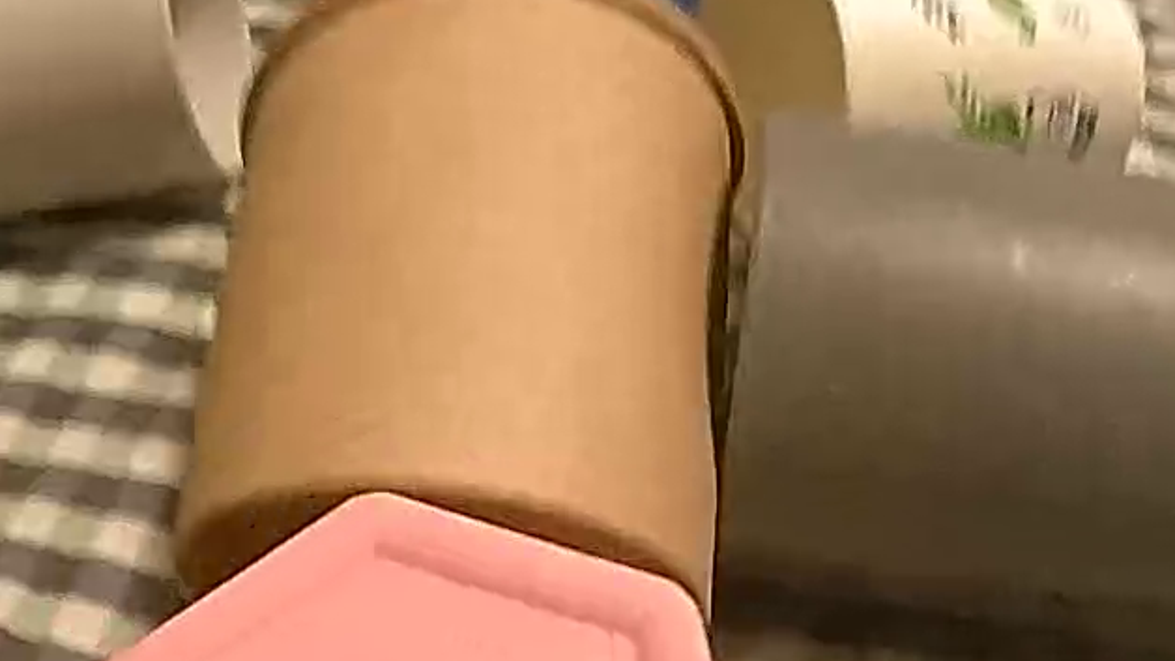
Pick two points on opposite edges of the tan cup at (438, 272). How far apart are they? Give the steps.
True span ≈ 6.7 cm
Endpoints: (232, 257), (714, 294)
Span in the image = √((714 - 232)² + (294 - 257)²) = 483 px
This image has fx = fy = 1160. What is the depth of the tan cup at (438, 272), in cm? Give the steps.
Depth = focal length × true span / span in the image = 1160 × 6.7 / 483 = 16.1 cm
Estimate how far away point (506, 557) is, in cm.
9.0
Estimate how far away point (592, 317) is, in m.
0.139
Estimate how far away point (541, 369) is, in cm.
13.4
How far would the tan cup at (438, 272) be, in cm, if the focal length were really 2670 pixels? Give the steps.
Depth = focal length × true span / span in the image = 2670 × 6.7 / 483 = 37.0 cm
